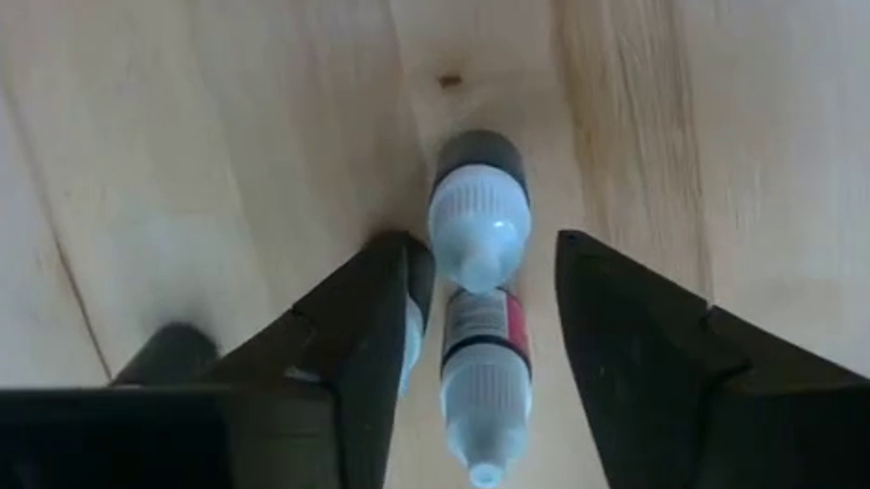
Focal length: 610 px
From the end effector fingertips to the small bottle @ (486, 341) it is 2 centimetres.
